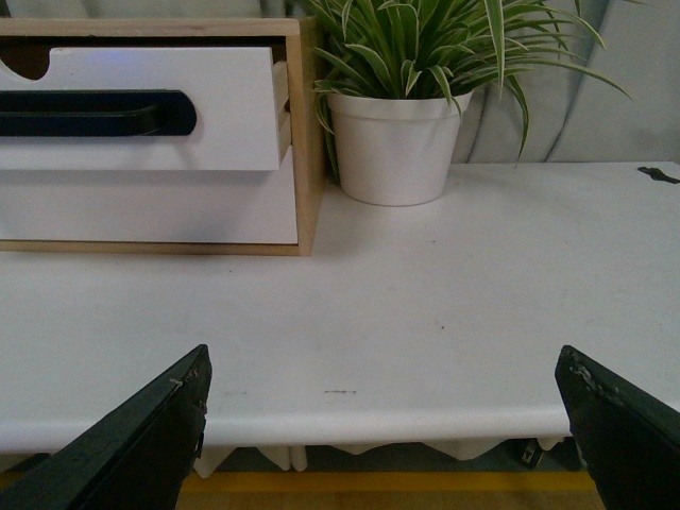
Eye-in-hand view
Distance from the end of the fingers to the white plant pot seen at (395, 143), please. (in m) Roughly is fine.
0.42 m

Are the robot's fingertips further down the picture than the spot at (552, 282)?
yes

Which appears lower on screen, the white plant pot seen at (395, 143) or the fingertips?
the fingertips

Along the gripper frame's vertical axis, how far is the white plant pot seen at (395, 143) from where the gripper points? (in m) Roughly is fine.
0.06 m down

